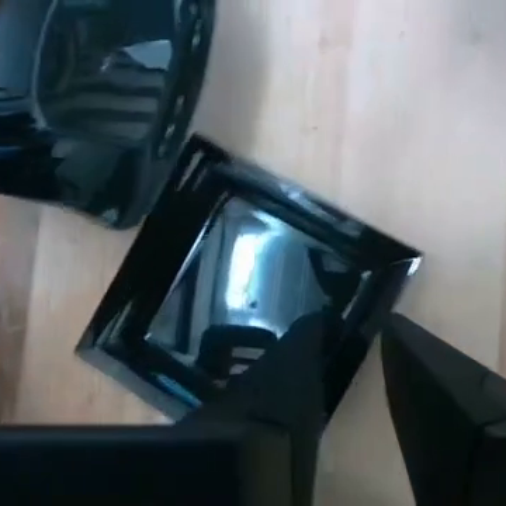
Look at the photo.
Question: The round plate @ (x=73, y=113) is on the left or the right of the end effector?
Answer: That's left.

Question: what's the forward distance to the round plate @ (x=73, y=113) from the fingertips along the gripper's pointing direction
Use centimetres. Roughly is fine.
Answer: Around 2 cm to go.

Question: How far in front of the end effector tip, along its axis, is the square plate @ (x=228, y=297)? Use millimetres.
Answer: Roughly 15 mm ahead of the tips.

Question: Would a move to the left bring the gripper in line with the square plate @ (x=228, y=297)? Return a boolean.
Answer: True

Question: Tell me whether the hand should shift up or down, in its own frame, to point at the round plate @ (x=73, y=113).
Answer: Shift up.

